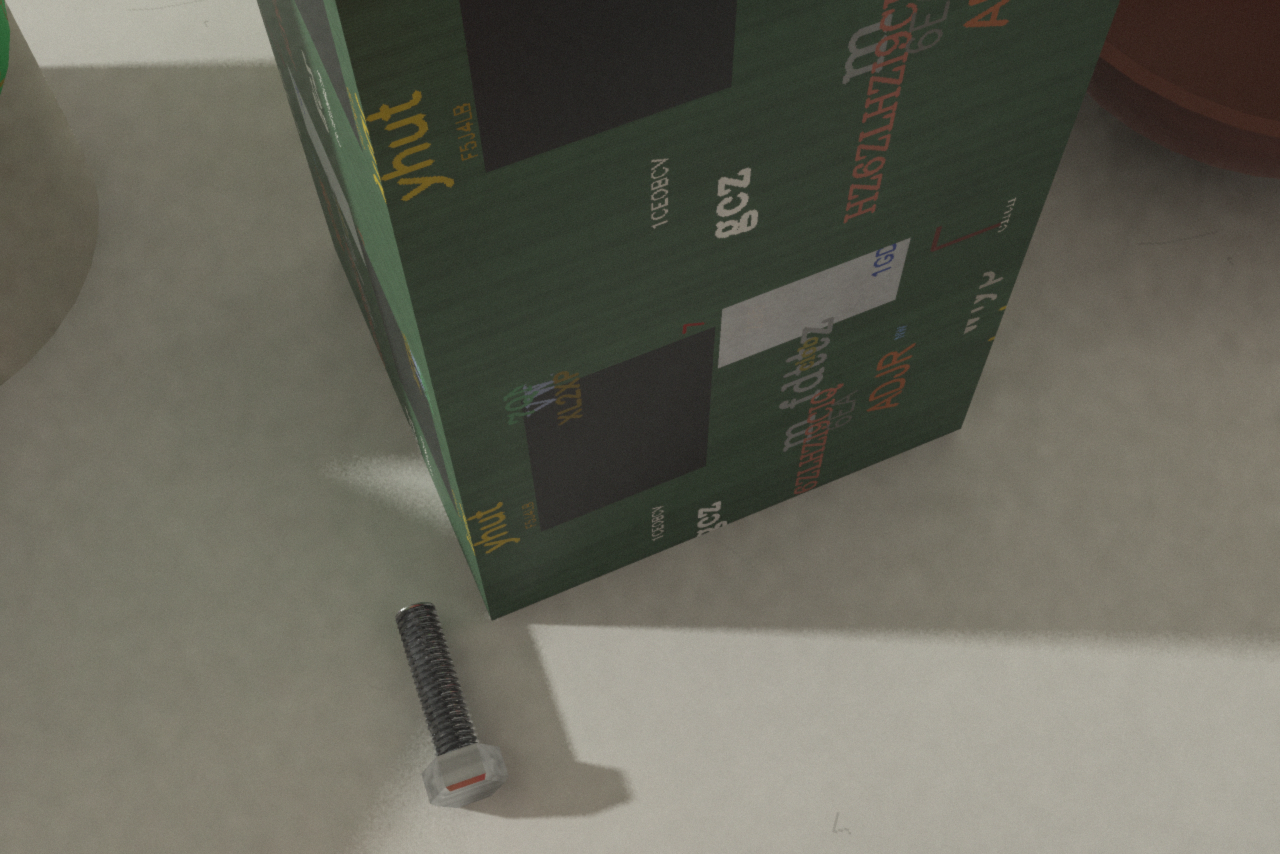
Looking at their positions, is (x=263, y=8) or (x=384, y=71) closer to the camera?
(x=384, y=71)

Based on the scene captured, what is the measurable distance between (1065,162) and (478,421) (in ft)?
0.433

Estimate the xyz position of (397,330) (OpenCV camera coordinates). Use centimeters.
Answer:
(-2.8, -1.1, 17.7)

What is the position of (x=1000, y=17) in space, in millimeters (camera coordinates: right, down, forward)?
(34, -39, 146)

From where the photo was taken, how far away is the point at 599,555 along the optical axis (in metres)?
0.213

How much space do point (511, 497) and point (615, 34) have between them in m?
0.075

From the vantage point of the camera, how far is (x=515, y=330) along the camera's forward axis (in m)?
0.156

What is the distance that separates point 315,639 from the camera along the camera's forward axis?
0.709ft

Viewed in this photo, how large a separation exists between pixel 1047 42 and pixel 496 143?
5.9 cm

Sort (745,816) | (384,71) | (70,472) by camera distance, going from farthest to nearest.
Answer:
1. (70,472)
2. (745,816)
3. (384,71)

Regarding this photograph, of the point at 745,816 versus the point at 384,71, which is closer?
the point at 384,71

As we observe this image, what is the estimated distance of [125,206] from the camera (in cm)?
25.2

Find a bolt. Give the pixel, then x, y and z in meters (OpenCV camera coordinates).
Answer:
(446, 716), at (-0.026, 0.038, 0.203)

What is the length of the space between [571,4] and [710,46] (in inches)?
0.64

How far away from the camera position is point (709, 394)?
0.186 metres

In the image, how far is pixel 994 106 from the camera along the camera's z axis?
0.521ft

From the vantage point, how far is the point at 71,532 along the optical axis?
0.224m

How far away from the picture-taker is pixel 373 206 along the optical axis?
0.145m
